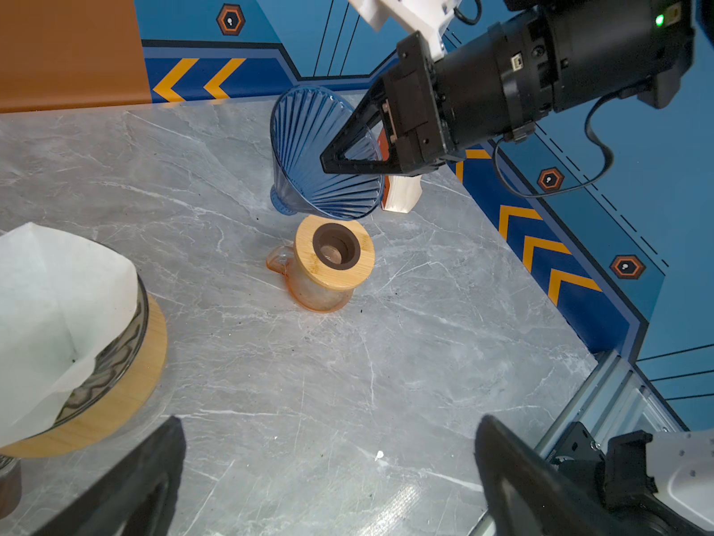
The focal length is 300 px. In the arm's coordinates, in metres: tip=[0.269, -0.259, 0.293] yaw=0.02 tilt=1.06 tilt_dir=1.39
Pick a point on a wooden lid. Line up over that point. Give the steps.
Wooden lid: at (364, 253)
Spot straight below the gripper: (242, 455)
Gap right in the picture ~ 0.105 m
Gap up in the picture ~ 0.195 m
Picture right, in the arm's axes = (cos(yaw), sin(yaw)) = (cos(0.02), sin(0.02)) = (1.000, 0.020)
Picture up, in the arm's axes = (-sin(yaw), cos(yaw)) = (-0.020, 1.000)
Move = gap right * picture right + gap up * picture up = 0.105 * (1.000, 0.020) + 0.195 * (-0.020, 1.000) = (0.101, 0.197) m
Target = tip + move = (0.269, -0.259) + (0.101, 0.197) = (0.370, -0.062) m
Length of the move = sqrt(0.101**2 + 0.197**2) = 0.221 m
Lined up already (within 0.02 m)? 0.221 >= 0.02, so no
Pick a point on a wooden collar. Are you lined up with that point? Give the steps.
Wooden collar: at (128, 394)
Spot straight below the gripper: (242, 455)
Gap right in the picture ~ -0.094 m
Gap up in the picture ~ 0.033 m
Picture right, in the arm's axes = (cos(yaw), sin(yaw)) = (cos(0.02), sin(0.02)) = (1.000, 0.020)
Picture up, in the arm's axes = (-sin(yaw), cos(yaw)) = (-0.020, 1.000)
Move = gap right * picture right + gap up * picture up = -0.094 * (1.000, 0.020) + 0.033 * (-0.020, 1.000) = (-0.095, 0.031) m
Target = tip + move = (0.269, -0.259) + (-0.095, 0.031) = (0.174, -0.228) m
Length of the move = sqrt((-0.095)**2 + 0.031**2) = 0.100 m
Lined up (within 0.02 m)? 0.100 >= 0.02, so no
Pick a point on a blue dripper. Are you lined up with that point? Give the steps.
Blue dripper: at (309, 139)
Spot straight below the gripper: (242, 455)
Gap right in the picture ~ 0.002 m
Gap up in the picture ~ 0.208 m
Picture right, in the arm's axes = (cos(yaw), sin(yaw)) = (cos(0.02), sin(0.02)) = (1.000, 0.020)
Picture up, in the arm's axes = (-sin(yaw), cos(yaw)) = (-0.020, 1.000)
Move = gap right * picture right + gap up * picture up = 0.002 * (1.000, 0.020) + 0.208 * (-0.020, 1.000) = (-0.002, 0.208) m
Target = tip + move = (0.269, -0.259) + (-0.002, 0.208) = (0.267, -0.051) m
Length of the move = sqrt((-0.002)**2 + 0.208**2) = 0.208 m
Lined up (within 0.02 m)? 0.208 >= 0.02, so no
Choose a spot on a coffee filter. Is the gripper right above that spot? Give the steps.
Coffee filter: at (16, 325)
Spot straight below the gripper: (242, 455)
Gap right in the picture ~ -0.162 m
Gap up in the picture ~ 0.064 m
Picture right, in the arm's axes = (cos(yaw), sin(yaw)) = (cos(0.02), sin(0.02)) = (1.000, 0.020)
Picture up, in the arm's axes = (-sin(yaw), cos(yaw)) = (-0.020, 1.000)
Move = gap right * picture right + gap up * picture up = -0.162 * (1.000, 0.020) + 0.064 * (-0.020, 1.000) = (-0.163, 0.061) m
Target = tip + move = (0.269, -0.259) + (-0.163, 0.061) = (0.106, -0.198) m
Length of the move = sqrt((-0.163)**2 + 0.061**2) = 0.174 m
Lined up (within 0.02 m)? 0.174 >= 0.02, so no
